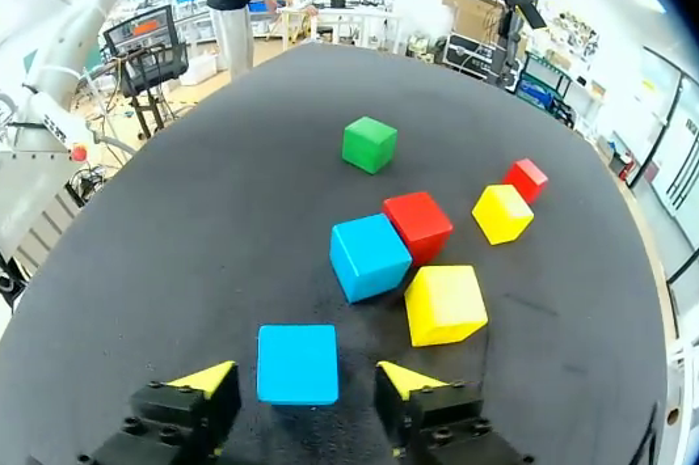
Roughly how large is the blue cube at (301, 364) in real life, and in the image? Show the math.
Actual size ≈ 3.0 cm
Edges: (257, 364), (337, 364)
Size in pixels = 337 - 257 = 80 px
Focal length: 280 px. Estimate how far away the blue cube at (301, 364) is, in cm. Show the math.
Depth = focal length · actual size / size in pixels = 280 · 3.0 / 80 = 10.5 cm
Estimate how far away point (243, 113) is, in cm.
25.3
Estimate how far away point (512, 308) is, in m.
0.142
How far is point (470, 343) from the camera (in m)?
0.131
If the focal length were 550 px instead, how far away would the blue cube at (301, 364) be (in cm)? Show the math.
Depth = focal length · actual size / size in pixels = 550 · 3.0 / 80 = 20.6 cm
